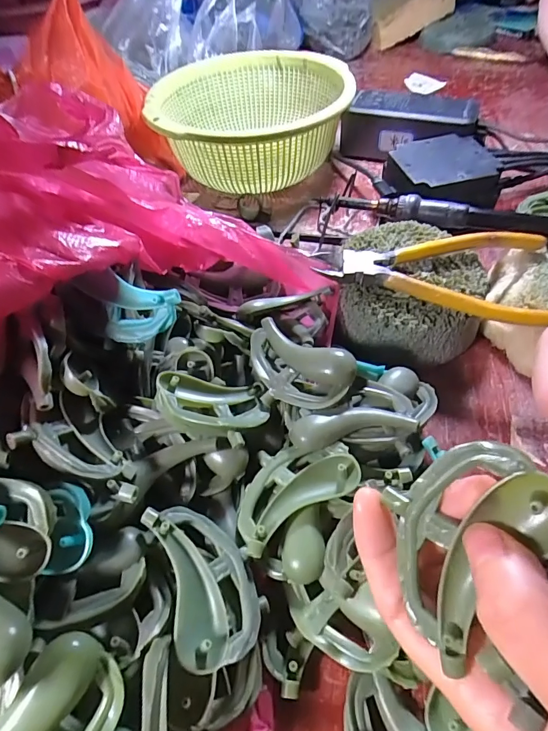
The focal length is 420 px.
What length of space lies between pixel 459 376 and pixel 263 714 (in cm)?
21.8

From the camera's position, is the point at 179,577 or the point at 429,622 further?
the point at 179,577

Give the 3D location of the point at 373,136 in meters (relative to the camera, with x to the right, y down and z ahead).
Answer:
(0.104, -0.239, 0.440)

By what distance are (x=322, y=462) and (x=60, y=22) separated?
13.78 inches

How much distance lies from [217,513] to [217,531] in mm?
14

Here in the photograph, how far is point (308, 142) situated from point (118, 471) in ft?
1.067

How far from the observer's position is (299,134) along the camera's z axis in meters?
0.358

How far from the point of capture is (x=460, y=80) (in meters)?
0.566

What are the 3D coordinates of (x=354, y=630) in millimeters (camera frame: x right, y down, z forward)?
(34, 113, 181)

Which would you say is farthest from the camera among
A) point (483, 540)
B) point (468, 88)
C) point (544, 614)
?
point (468, 88)

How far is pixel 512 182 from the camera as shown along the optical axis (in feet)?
1.207

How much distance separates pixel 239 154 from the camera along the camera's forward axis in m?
0.368

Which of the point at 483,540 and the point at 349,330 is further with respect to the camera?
the point at 349,330

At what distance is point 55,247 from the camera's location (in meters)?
0.192

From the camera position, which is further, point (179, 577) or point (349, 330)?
point (349, 330)

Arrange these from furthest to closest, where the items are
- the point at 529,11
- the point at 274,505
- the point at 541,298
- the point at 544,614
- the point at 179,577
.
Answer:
the point at 529,11
the point at 541,298
the point at 274,505
the point at 179,577
the point at 544,614

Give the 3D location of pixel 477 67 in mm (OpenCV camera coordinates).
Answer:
(286, -419, 594)

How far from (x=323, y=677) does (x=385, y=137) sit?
454mm

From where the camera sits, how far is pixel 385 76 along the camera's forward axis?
1.868 feet

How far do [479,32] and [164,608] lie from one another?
2.621 feet

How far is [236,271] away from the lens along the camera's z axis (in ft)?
0.988

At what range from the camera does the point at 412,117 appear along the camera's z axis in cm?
41.6

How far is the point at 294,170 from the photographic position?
407 millimetres
